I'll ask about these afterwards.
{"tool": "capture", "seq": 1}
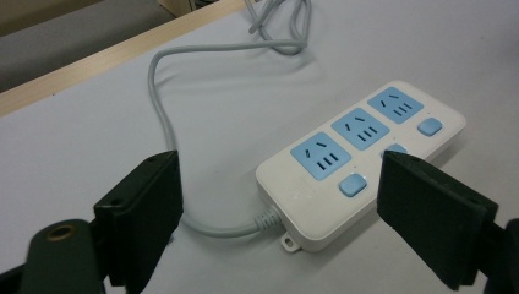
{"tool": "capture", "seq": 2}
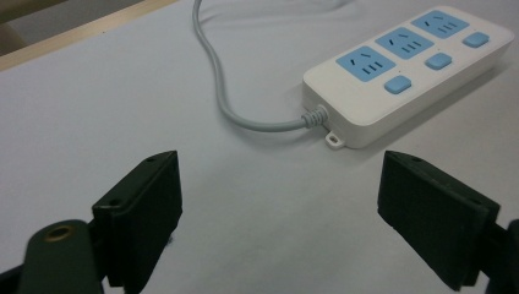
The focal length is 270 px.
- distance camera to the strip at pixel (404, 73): 20.0 cm.
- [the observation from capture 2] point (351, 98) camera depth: 19.2 cm.
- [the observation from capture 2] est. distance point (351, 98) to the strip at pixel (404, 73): 4.8 cm.
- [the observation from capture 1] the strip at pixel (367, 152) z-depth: 20.0 cm.
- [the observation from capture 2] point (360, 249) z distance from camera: 15.8 cm.
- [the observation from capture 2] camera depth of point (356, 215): 17.0 cm.
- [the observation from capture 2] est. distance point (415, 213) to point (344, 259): 8.8 cm.
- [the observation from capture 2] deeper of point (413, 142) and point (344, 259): Point (413, 142).
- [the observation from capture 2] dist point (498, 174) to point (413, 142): 5.4 cm.
